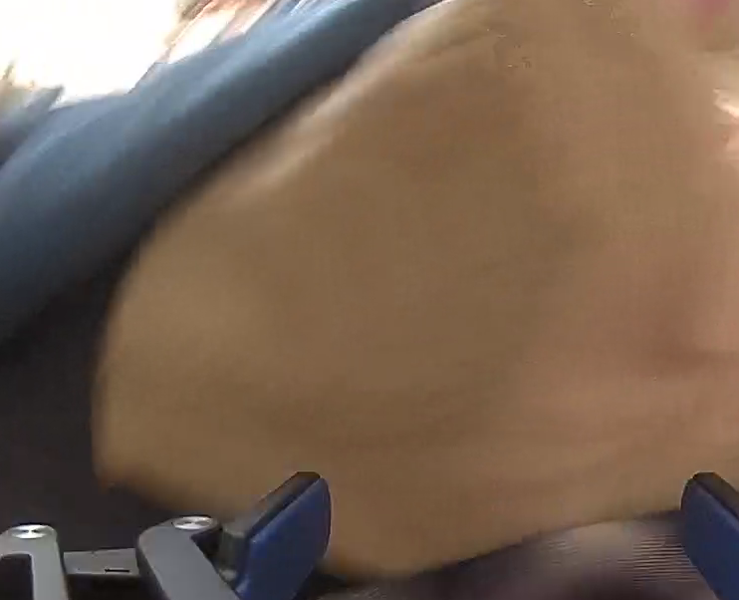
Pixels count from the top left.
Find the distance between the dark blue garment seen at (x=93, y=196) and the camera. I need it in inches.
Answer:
around 7in
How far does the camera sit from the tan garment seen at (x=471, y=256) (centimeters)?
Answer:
around 16cm
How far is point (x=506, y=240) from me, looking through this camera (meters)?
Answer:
around 0.16m
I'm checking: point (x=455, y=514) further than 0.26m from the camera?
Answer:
no
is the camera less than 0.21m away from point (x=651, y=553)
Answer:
yes
